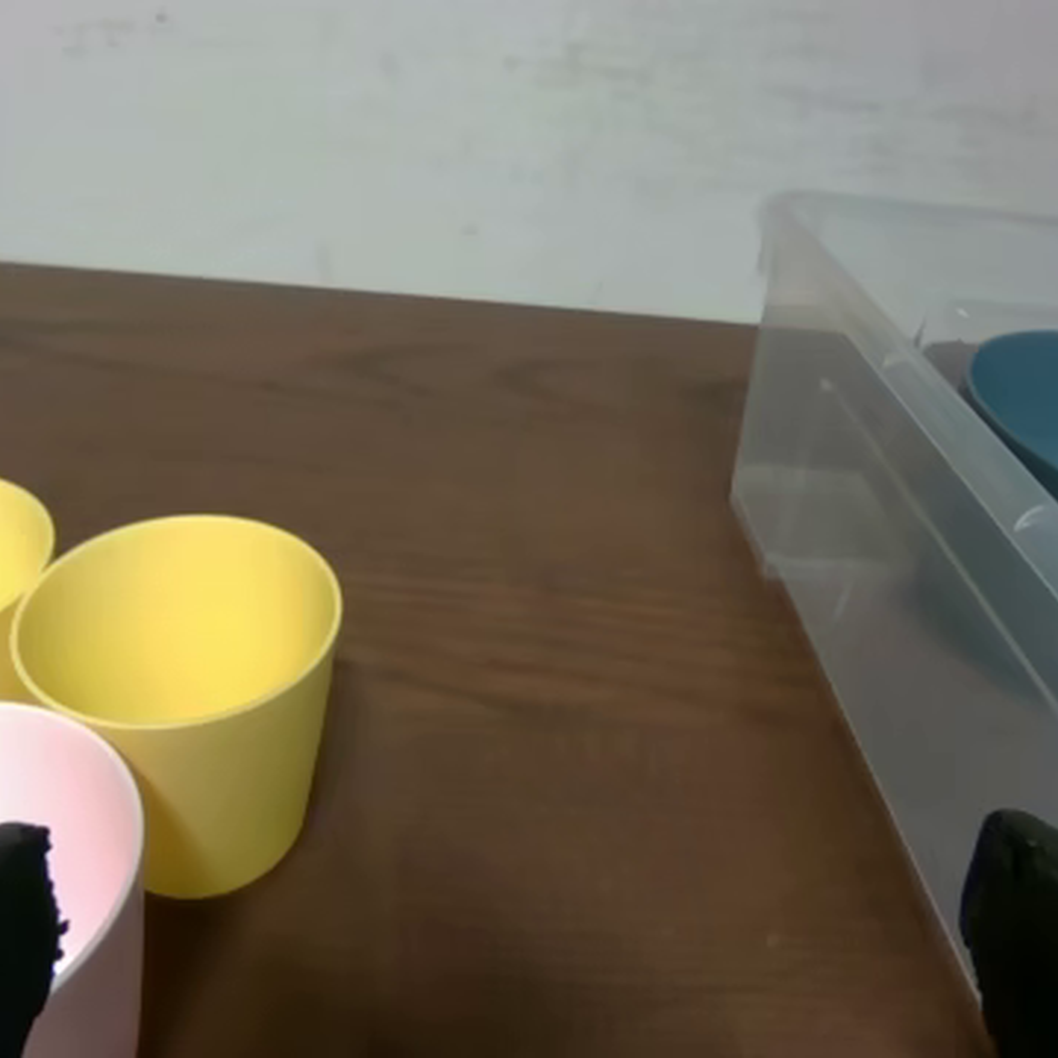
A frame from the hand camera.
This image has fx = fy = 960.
Question: Give me a length estimate for the yellow cup at (x=180, y=618).
Answer: At full length, the yellow cup at (x=180, y=618) measures close to 95 millimeters.

Question: Can the hand, opened 26 millimeters, get around the yellow cup at (x=180, y=618)?
Answer: no

